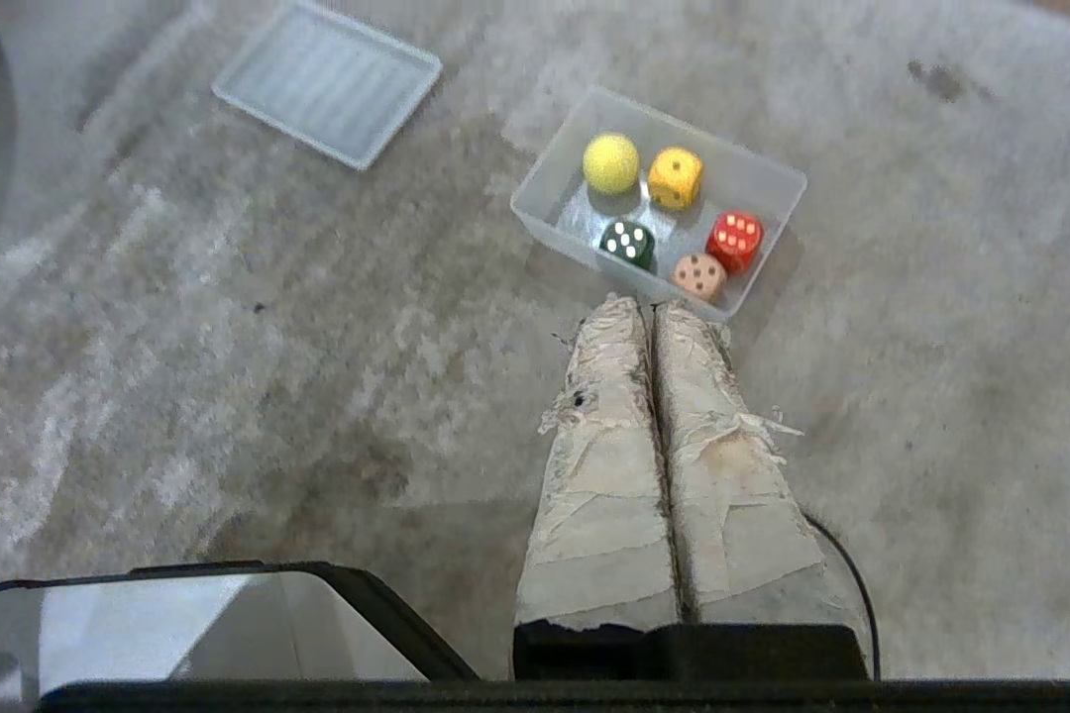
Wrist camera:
Q: For my lab report, what is the width of the red die at [736, 229]?
a: 8.7 cm
b: 2.9 cm
c: 5.0 cm
A: c
Q: Looking at the fuzzy yellow-green tennis ball at [613, 161], how wide is it?
a: 6.4 cm
b: 13.5 cm
A: a
Q: what's the real distance the fuzzy yellow-green tennis ball at [613, 161] to the red die at [736, 229]
a: 7.7 cm
b: 15.6 cm
A: b
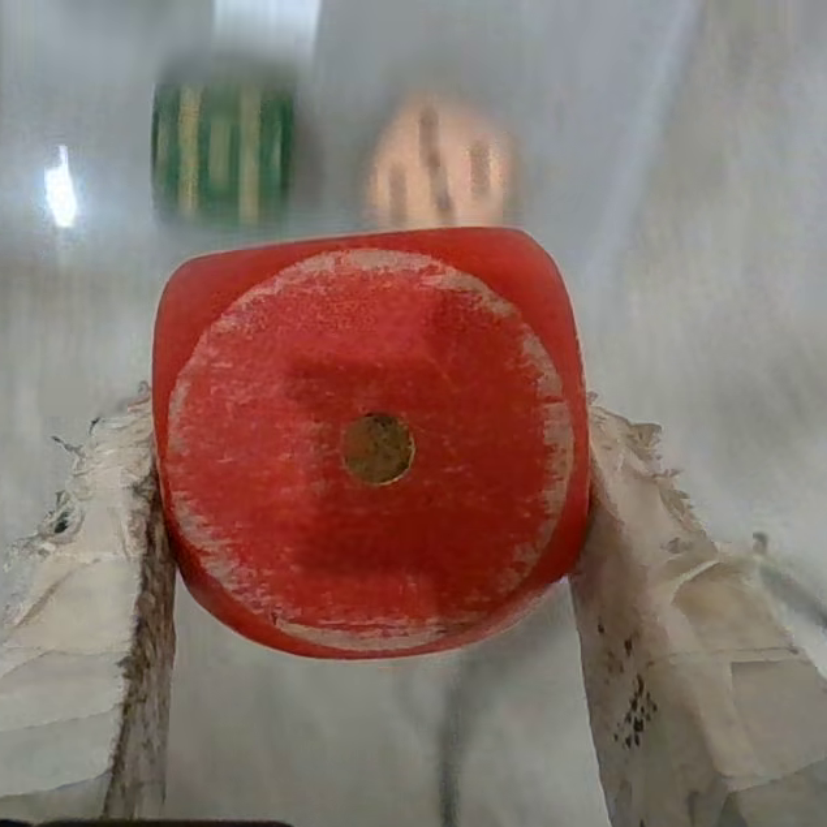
Q: For my lab report, what is the width of the dark green die at [222, 134]?
a: 2.5 cm
b: 5.2 cm
c: 10.9 cm
A: b
